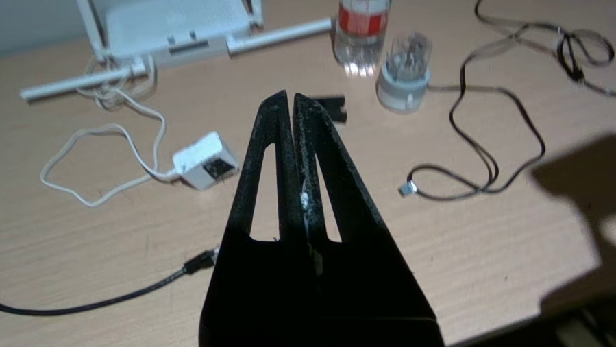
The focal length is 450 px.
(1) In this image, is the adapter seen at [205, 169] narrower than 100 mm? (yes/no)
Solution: yes
